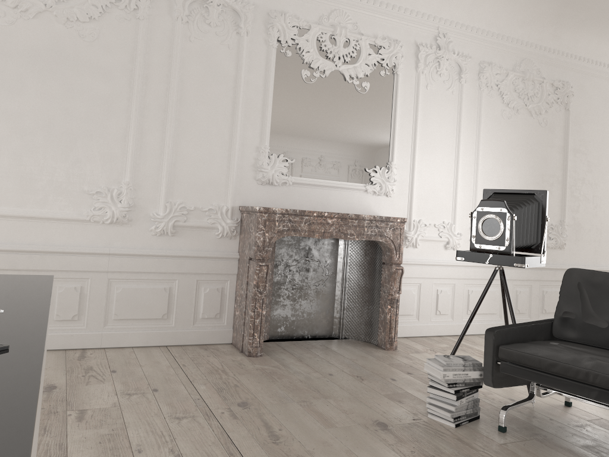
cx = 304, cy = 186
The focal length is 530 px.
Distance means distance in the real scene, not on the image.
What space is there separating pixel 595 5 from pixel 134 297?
5.82m

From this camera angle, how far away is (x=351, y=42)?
5.31 m

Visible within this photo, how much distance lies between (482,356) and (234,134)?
309 cm

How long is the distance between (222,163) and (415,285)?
245 cm

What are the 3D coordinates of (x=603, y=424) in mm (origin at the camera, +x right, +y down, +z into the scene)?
(1912, 1520, 3357)

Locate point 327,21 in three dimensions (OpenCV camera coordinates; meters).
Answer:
(0.23, -1.63, 5.21)

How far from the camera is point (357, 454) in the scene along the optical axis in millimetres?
2679

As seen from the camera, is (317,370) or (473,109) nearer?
(317,370)

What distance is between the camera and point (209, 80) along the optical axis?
471 cm

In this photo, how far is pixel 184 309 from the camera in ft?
15.0

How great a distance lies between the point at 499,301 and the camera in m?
6.07

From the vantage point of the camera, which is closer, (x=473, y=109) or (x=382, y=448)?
(x=382, y=448)

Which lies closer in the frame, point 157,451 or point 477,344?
point 157,451

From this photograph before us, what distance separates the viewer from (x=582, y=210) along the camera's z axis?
6.68 meters

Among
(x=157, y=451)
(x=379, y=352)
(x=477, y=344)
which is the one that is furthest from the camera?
(x=477, y=344)

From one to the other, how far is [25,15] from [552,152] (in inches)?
229

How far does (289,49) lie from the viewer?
5.04 meters

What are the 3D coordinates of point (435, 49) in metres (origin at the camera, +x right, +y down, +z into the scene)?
(1.42, -1.49, 5.71)

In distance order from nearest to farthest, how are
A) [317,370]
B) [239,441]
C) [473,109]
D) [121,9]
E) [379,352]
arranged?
[239,441], [317,370], [121,9], [379,352], [473,109]

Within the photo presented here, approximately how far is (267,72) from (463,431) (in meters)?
3.36

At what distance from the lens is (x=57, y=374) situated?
3.57 metres

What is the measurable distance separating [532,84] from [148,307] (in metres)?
5.05

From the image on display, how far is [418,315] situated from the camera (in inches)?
220
